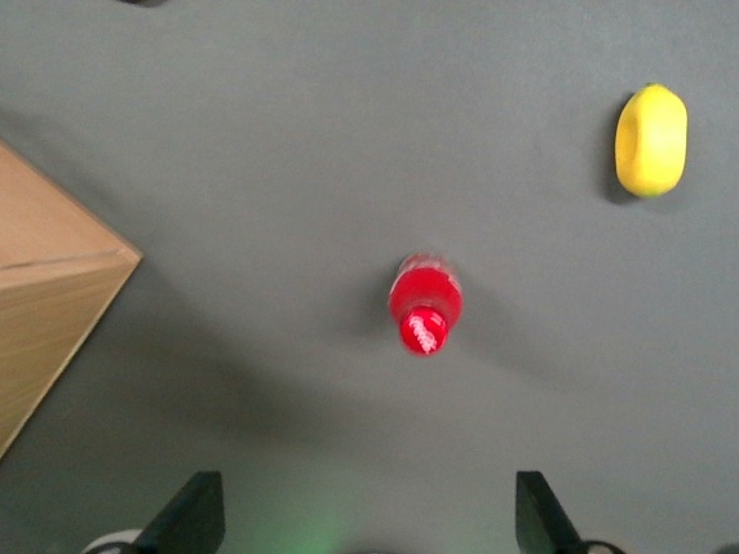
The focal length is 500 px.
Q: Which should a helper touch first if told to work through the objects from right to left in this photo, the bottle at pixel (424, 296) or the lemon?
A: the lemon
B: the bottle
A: A
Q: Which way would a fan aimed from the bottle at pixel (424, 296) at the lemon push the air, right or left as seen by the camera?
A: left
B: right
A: B
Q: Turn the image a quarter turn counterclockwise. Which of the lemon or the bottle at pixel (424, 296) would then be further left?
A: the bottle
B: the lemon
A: B
